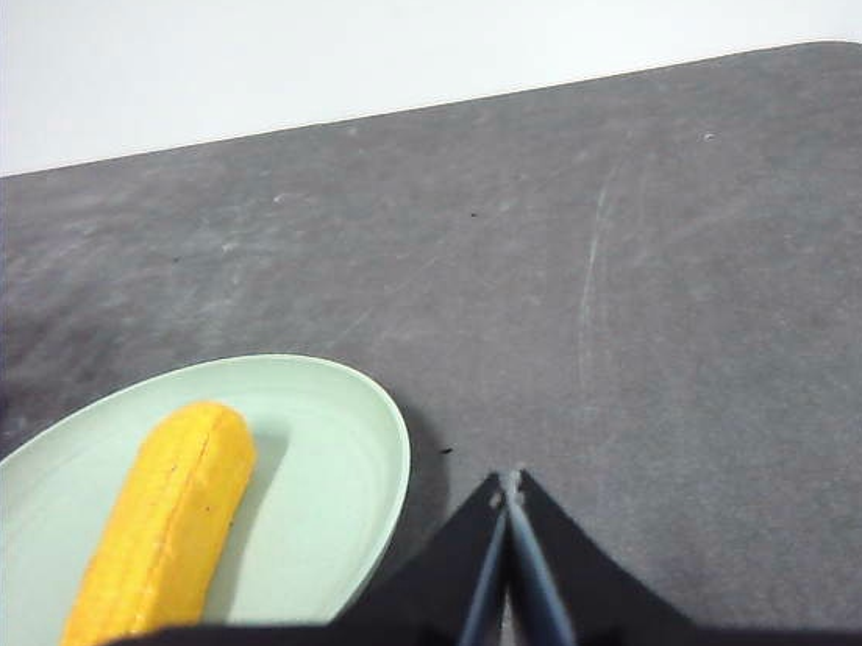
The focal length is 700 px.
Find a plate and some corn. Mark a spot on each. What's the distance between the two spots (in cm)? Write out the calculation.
Plate: pixel (334, 479), depth ≈ 30.3 cm
Corn: pixel (160, 528), depth ≈ 24.8 cm
Gap in the image plane ≈ 4.8 cm
Depth gap = 30.3 - 24.8 = 5.5 cm
Straight-line distance = sqrt(gap in the image plane^2 + depth gap^2) = sqrt(4.8^2 + 5.5^2) = 7.3 cm
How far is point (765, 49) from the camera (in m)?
0.715
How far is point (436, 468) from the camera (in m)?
0.307
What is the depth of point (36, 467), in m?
0.319
